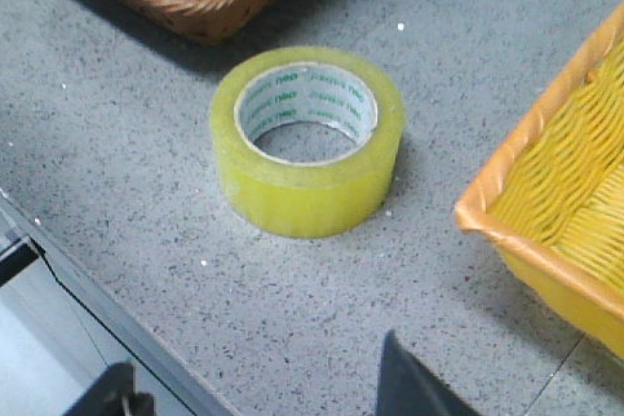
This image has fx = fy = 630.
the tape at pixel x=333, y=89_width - 10cm
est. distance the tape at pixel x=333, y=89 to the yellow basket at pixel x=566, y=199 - 15cm
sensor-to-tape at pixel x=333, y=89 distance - 39cm
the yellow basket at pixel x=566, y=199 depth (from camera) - 35cm
